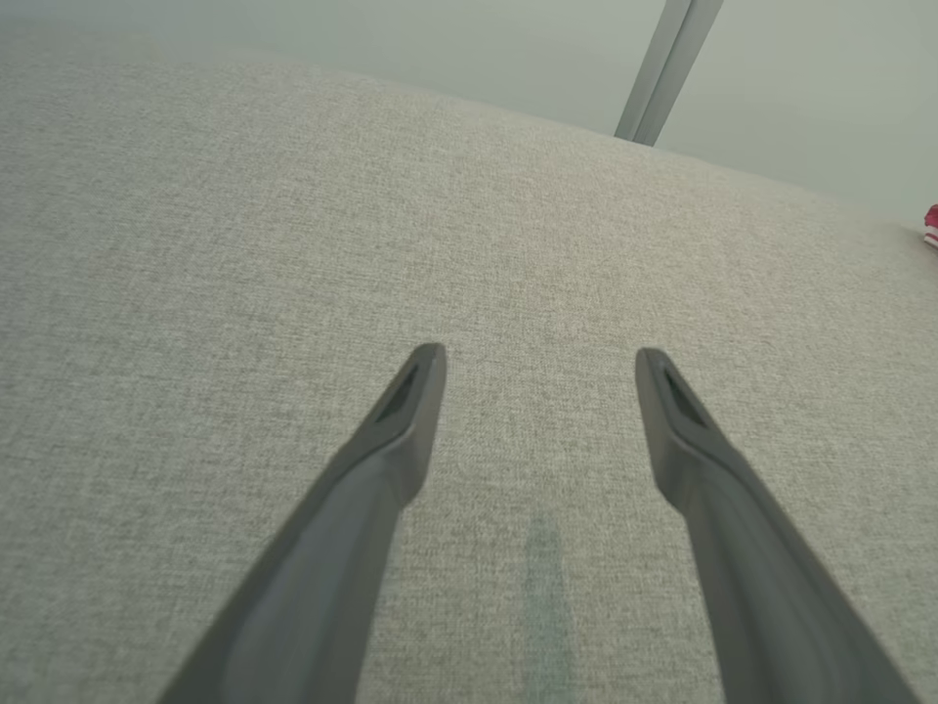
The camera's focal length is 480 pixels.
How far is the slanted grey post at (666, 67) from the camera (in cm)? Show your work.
Real size: about 6.0 cm
Edges: (644, 56), (687, 77)
Size in pixels = sqrt((687 - 644)^2 + (77 - 56)^2) = 48 px
Distance = focal length * real size / size in pixels = 480 * 6.0 / 48 = 60.0 cm
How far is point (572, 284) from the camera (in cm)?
20.3
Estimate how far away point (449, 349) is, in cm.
16.3
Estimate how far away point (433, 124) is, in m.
0.27
